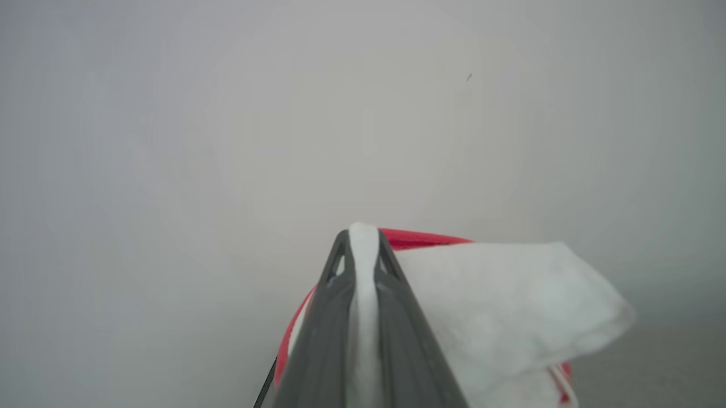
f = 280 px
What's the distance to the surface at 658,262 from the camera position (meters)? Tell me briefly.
Maybe 0.400 m.
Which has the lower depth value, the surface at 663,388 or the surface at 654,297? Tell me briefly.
It looks like the surface at 663,388 is nearer.
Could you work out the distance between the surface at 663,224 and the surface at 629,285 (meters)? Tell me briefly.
About 0.120 m.
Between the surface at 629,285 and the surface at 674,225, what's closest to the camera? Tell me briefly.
The surface at 674,225 is nearer.
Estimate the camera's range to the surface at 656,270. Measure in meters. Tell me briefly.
The depth is 0.407 m.
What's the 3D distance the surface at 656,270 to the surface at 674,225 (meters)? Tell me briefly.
It comes to 0.083 m.
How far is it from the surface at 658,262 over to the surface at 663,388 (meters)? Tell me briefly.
Around 0.191 m.
